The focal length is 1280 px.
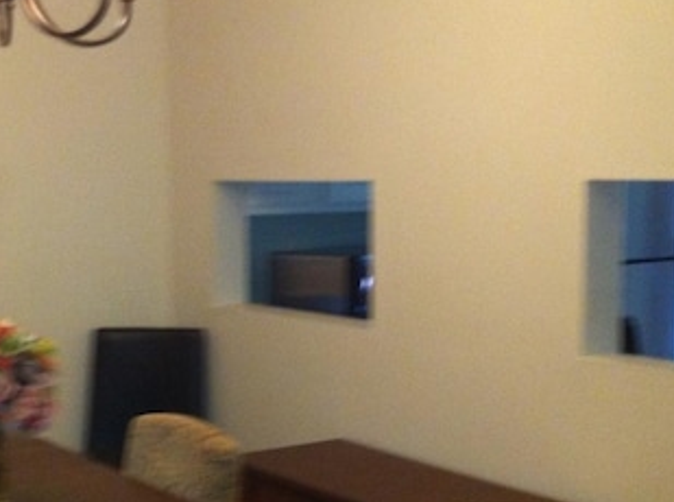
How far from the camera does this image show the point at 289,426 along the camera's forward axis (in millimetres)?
4038

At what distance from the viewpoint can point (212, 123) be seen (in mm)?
4375

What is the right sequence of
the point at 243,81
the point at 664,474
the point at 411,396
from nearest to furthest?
the point at 664,474
the point at 411,396
the point at 243,81

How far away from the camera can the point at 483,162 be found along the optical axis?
10.8 feet

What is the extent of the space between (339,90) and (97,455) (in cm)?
154

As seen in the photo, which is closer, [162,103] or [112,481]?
[112,481]

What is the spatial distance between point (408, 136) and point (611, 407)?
969mm

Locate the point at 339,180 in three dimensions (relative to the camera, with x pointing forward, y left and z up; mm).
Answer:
(3799, -6, 208)

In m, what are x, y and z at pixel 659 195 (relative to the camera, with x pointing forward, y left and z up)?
(4.95, -1.23, 0.21)

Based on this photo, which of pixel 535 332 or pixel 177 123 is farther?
pixel 177 123

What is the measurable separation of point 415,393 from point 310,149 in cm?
85

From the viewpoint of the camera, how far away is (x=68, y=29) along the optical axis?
14.2 ft

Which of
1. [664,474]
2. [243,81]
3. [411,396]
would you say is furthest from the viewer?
[243,81]

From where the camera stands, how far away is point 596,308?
306cm

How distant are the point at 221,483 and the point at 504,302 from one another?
0.85 m

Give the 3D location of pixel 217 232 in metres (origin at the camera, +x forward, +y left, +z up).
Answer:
(4.41, 0.41, 0.06)

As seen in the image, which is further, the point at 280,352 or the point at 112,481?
the point at 280,352

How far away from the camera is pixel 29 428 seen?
255 cm

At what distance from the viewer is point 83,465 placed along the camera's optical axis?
3.06m

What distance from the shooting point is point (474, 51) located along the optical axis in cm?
330

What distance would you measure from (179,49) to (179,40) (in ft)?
0.10

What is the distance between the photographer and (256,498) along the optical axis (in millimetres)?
3434

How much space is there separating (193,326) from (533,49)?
185 cm
